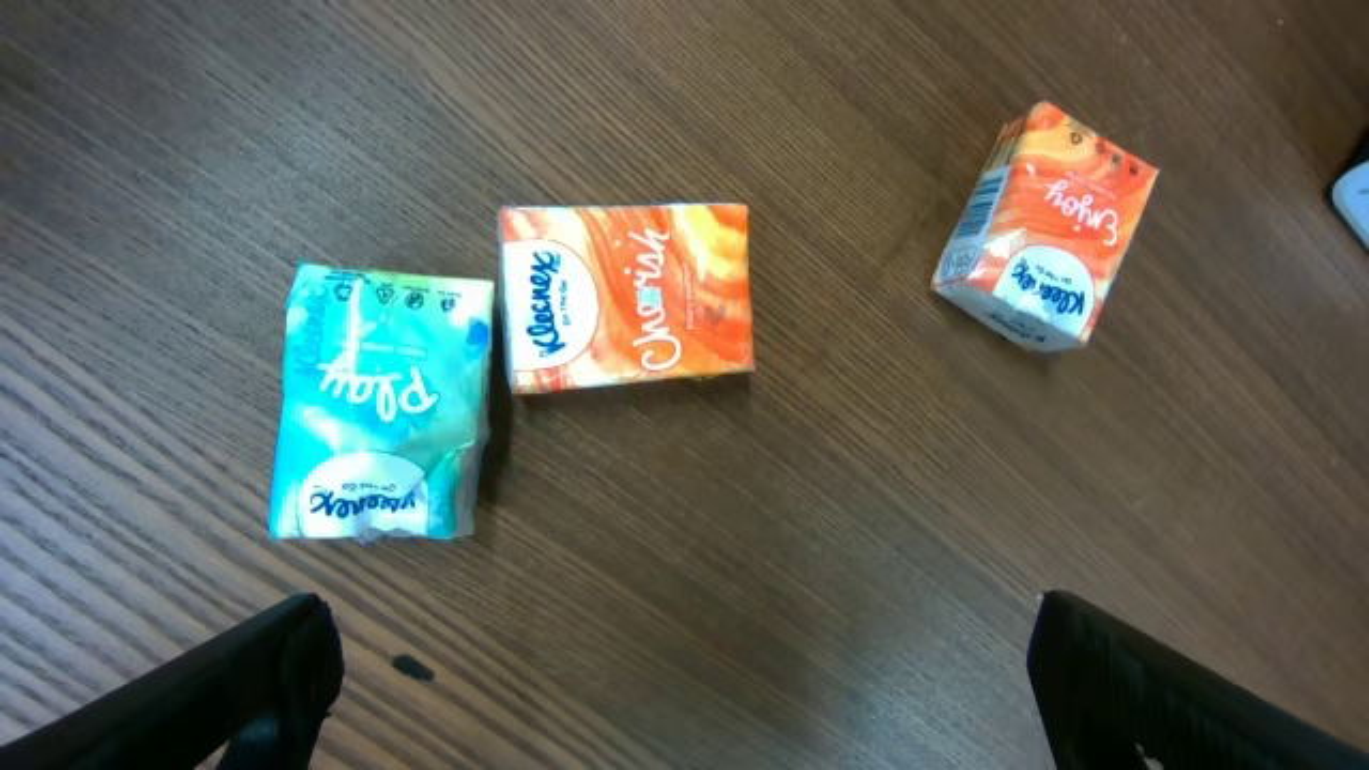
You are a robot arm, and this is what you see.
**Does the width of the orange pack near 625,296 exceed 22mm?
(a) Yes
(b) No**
(a)

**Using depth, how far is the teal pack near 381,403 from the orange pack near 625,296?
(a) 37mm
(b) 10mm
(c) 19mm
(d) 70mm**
(d)

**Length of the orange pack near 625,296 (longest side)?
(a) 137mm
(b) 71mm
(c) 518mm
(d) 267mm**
(b)

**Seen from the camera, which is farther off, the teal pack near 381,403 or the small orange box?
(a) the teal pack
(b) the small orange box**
(b)

